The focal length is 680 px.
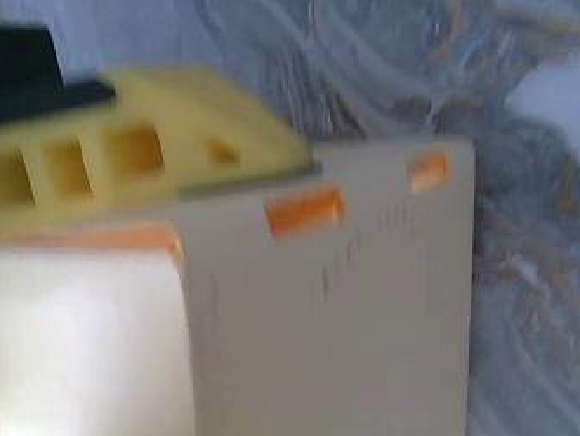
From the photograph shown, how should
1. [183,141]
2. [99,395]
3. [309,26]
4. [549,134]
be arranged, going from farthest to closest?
[309,26] → [549,134] → [183,141] → [99,395]

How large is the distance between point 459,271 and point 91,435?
96mm

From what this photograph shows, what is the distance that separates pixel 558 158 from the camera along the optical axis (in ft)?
0.505

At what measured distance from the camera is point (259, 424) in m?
0.091

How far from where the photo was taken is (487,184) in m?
0.163

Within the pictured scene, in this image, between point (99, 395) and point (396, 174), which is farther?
point (396, 174)

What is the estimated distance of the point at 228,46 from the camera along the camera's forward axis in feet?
0.658

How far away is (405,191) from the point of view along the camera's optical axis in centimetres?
12.8

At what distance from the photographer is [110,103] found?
0.120 metres

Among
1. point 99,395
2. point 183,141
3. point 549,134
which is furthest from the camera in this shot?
point 549,134

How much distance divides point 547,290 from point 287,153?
0.072 metres

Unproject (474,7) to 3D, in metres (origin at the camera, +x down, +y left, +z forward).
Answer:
(-0.046, -0.040, 0.160)

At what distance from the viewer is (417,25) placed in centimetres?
16.8

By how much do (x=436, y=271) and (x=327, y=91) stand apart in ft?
0.205

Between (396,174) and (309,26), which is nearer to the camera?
(396,174)

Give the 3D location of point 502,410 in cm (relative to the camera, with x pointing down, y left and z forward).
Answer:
(4.7, -5.1, 16.7)

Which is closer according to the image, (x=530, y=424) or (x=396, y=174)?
(x=396, y=174)

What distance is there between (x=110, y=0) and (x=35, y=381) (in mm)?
168

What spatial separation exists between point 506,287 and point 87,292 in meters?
0.110

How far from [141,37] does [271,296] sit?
0.153m

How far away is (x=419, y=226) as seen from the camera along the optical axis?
0.135m

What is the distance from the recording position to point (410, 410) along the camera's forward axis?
137 mm

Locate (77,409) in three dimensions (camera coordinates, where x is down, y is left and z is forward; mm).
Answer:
(26, 29, 87)
